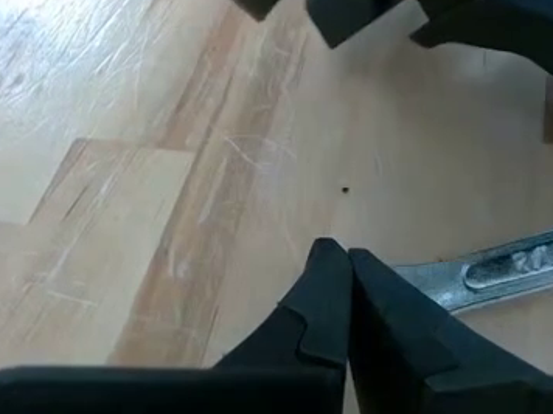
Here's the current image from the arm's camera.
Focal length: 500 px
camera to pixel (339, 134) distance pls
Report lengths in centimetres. 15.5
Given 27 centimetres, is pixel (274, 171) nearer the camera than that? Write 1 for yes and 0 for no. 1
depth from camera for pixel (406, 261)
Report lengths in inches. 5.1
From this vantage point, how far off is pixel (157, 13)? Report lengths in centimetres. 19.1
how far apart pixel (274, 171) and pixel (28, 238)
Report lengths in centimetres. 8.0
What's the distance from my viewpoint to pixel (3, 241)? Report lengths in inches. 6.4
